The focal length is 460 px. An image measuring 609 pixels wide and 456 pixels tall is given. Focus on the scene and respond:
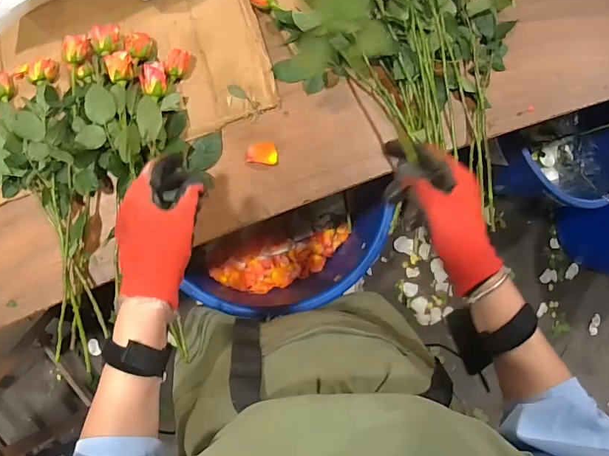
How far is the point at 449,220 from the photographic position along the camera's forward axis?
16.11 inches

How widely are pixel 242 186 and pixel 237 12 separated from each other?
0.260 m

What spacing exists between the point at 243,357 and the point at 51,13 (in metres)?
0.592

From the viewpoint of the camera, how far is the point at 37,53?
0.574 meters

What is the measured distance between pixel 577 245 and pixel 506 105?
3.236ft

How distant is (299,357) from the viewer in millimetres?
422

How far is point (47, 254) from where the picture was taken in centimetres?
57.1

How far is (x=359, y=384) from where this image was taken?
39.2 centimetres

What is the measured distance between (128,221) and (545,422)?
425 mm

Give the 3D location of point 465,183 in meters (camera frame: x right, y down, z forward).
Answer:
(0.156, -0.045, 0.419)

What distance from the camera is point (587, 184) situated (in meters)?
1.066

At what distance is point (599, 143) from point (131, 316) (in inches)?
47.14

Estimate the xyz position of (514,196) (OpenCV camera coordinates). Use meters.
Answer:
(0.732, -0.124, 1.461)

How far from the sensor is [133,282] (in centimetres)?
38.3

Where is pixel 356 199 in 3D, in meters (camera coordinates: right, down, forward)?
(0.114, -0.063, 0.999)

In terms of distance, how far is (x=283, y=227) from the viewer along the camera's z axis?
0.971 meters

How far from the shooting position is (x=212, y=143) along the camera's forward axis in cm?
61.2

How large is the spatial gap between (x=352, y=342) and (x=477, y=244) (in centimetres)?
15.6
